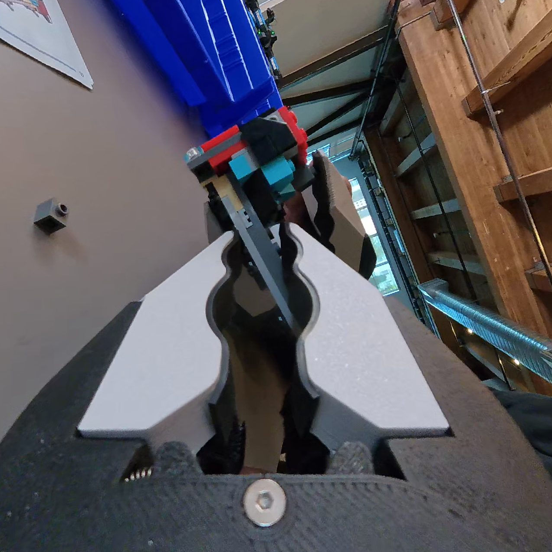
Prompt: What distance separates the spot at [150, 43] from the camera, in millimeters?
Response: 325 millimeters.

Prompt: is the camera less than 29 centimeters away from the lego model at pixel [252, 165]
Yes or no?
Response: Yes.

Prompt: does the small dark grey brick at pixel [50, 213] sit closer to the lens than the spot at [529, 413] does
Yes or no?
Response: Yes.

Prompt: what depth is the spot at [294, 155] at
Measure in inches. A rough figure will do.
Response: 5 inches.

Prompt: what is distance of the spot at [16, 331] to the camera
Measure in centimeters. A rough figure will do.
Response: 11 centimeters.

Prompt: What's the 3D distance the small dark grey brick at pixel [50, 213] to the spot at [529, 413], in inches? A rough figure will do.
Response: 16 inches.

